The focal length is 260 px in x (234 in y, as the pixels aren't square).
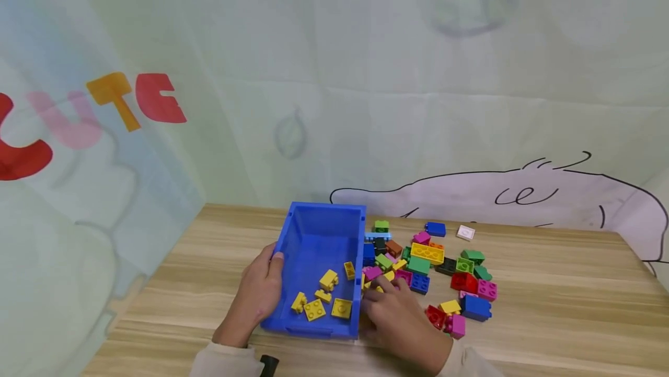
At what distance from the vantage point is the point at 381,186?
550mm

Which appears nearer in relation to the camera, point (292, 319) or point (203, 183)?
point (292, 319)

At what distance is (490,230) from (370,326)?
388 mm

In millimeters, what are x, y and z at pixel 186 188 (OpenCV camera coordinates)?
(-355, -1, 574)

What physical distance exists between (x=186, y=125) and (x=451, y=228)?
607mm

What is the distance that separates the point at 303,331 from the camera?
402mm

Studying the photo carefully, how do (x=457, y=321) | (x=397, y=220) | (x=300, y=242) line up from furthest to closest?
(x=397, y=220) > (x=300, y=242) > (x=457, y=321)

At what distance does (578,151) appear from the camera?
0.448m

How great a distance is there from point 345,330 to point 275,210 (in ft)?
1.188

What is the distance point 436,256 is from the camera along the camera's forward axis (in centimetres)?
51.4

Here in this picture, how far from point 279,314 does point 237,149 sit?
358 millimetres

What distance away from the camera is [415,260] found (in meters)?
0.504

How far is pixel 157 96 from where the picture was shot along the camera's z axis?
0.447 m

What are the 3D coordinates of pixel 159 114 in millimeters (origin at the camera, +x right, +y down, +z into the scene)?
(-334, -149, 460)

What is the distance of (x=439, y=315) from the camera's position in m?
0.441

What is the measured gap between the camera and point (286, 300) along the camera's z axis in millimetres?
470

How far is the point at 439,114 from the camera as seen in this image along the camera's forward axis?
16.87 inches

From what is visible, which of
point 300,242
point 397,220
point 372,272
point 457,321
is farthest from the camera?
point 397,220

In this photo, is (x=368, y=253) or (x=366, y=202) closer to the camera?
(x=368, y=253)

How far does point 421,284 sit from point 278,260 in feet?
0.888

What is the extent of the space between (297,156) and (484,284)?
17.74 inches

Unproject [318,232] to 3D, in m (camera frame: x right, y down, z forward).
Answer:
(-0.058, 0.107, 0.563)
